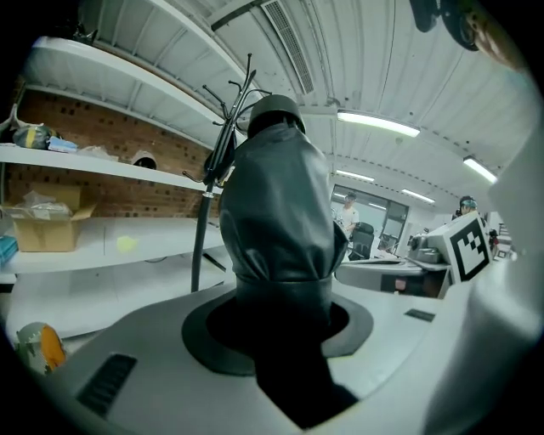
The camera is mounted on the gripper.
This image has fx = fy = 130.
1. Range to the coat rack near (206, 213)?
0.592 m.
